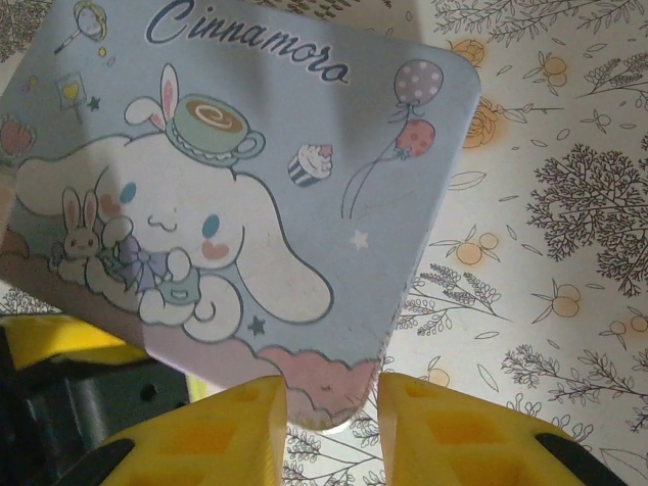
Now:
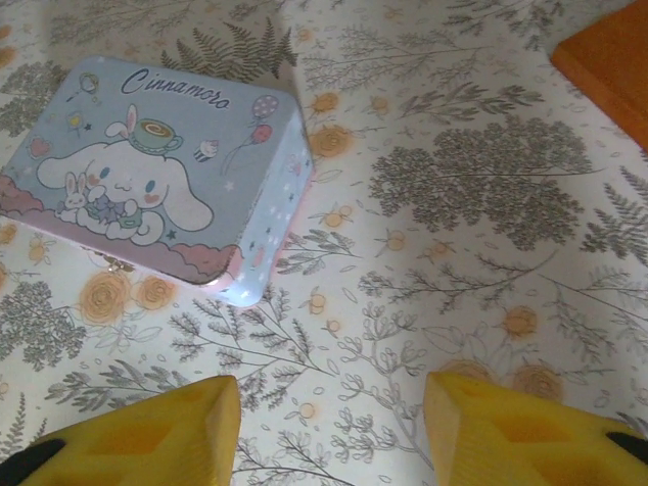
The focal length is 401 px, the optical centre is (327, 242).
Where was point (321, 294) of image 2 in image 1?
[443, 369]
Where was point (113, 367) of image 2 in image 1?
hidden
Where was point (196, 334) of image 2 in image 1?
hidden
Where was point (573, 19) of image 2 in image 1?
out of view
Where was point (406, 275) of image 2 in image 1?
[579, 359]
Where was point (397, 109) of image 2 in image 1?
[582, 79]
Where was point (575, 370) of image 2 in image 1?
out of view
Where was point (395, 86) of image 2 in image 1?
[581, 36]
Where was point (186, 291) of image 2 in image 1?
hidden
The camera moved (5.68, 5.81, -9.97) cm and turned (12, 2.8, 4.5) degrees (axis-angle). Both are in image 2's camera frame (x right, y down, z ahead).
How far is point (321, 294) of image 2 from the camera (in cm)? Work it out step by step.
Same point in image 1: (443, 369)
Lens distortion: small
Without the rotation = (443, 369) rotated by (-12, -2.8, -4.5) degrees = (445, 457)
Shift in y = 457 − 294 = 163 px
Pixels from centre = 457 − 242 = 215 px
Depth = (focal length × move down − pixels from centre × move ahead) / shift = (401 × 5.81 − 215 × (-9.97)) / 163 = (2329.81 − (-2143.55)) / 163 = 4473.36 / 163 = 27.4 cm
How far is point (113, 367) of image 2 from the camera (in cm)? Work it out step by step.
Same point in image 1: hidden, so can't triangulate
Depth by eye ≈ 27.5 cm
